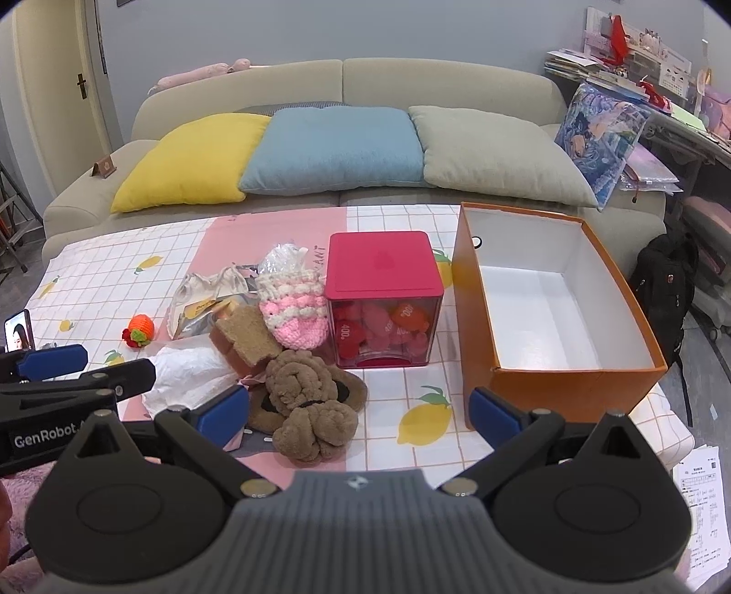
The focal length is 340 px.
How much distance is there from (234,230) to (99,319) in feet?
1.04

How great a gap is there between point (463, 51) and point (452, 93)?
29.3 cm

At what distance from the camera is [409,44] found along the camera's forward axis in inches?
44.76

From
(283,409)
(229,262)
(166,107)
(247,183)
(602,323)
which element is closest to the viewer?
(283,409)

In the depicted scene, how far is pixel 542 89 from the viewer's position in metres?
1.08

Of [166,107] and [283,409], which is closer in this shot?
[283,409]

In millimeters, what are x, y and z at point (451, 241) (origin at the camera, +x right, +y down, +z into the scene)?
(155, -113, 578)

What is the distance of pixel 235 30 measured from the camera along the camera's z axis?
106.4 cm

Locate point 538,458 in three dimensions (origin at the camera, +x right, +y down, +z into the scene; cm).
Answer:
(4.1, 3.6, 6.7)

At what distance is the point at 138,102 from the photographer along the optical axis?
1.23 metres

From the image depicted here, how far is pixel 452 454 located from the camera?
1.036ft

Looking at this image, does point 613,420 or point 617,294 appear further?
point 617,294

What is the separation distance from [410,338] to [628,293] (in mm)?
283

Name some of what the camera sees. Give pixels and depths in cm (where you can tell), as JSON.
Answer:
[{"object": "phone", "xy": [18, 331]}, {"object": "brown plush knot", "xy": [304, 393], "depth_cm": 32.1}, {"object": "brown sponge block", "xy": [246, 342], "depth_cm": 34.4}, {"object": "orange crochet ball", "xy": [139, 329], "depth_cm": 41.1}, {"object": "pink-and-white crochet pouch", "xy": [292, 309], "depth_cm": 36.7}]

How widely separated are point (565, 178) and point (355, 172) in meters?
0.49

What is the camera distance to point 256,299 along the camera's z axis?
470 mm

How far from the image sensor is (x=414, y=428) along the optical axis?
34.2 centimetres

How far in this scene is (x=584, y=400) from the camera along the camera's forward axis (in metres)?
0.28
